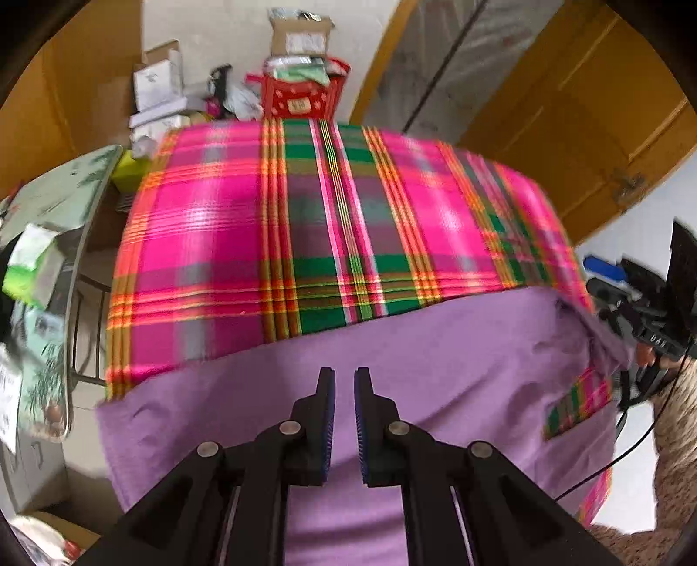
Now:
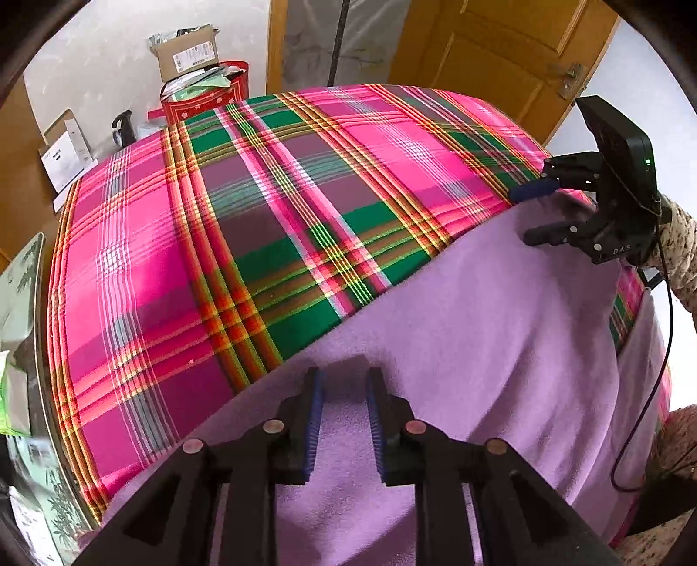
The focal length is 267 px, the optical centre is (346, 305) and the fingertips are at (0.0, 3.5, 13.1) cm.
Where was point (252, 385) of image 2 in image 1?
[277, 342]
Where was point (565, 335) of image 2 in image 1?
[503, 397]
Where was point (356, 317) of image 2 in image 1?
[357, 326]
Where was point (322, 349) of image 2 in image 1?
[328, 336]
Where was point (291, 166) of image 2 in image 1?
[353, 201]
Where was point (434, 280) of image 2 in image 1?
[415, 321]
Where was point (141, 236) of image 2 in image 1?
[228, 210]
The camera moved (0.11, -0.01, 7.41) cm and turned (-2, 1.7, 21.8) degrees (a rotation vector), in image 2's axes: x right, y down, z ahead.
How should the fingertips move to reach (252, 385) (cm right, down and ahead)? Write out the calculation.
Same point in image 1: (277, 342)
Lens distortion: too large to triangulate
Estimated depth ≈ 11.5 cm
Right of the camera ≈ -4.4 cm
Down from the camera ≈ 3.7 cm
Offset = (right, down, depth) - fingertips = (-4.4, 3.7, 11.5) - (0.0, 3.5, 13.1) = (-4.4, 0.2, -1.6) cm
Between the fingers? maybe
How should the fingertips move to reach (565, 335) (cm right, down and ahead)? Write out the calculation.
Same point in image 1: (503, 397)
Lens distortion: too large to triangulate
Estimated depth ≈ 15.6 cm
Right of the camera ≈ 17.2 cm
Down from the camera ≈ 2.4 cm
Offset = (right, down, depth) - fingertips = (17.2, 2.4, 15.6) - (0.0, 3.5, 13.1) = (17.2, -1.1, 2.5) cm
Between the fingers? no
